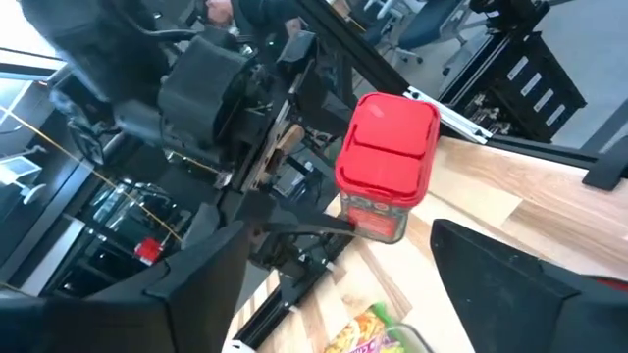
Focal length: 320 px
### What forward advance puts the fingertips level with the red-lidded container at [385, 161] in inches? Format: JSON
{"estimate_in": 2.5}

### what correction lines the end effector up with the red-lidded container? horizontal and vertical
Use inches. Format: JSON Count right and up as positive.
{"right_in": 1.0, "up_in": 0.3}

